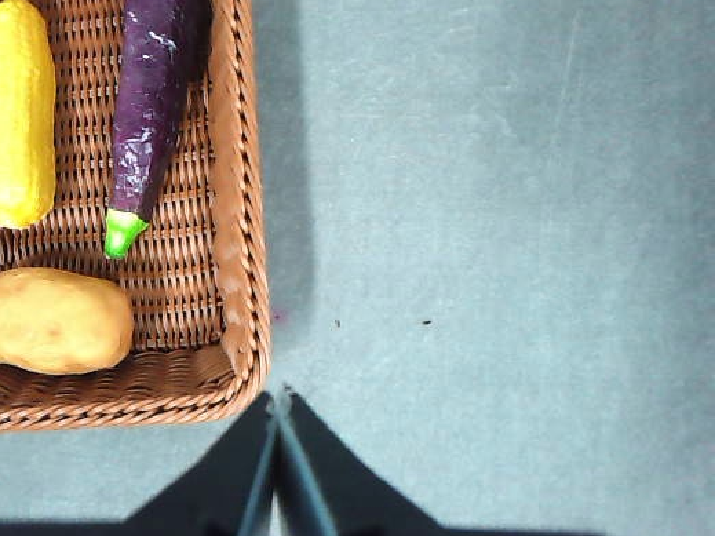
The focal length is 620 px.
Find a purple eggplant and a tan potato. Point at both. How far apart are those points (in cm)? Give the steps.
Purple eggplant: pixel (153, 87), depth ≈ 33.9 cm
Tan potato: pixel (48, 320), depth ≈ 32.2 cm
Difference in the image plane ≈ 13.6 cm
Depth difference = 33.9 - 32.2 = 1.7 cm
Distance = √(difference in the image plane² + depth difference²) = √(13.6² + 1.7²) = 13.7 cm
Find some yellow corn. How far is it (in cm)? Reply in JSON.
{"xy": [14, 110], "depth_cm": 34.1}
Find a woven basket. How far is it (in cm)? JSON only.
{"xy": [240, 178], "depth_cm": 30.6}
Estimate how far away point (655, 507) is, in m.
0.36
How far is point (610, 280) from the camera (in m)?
0.36
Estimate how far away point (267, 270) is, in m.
0.37
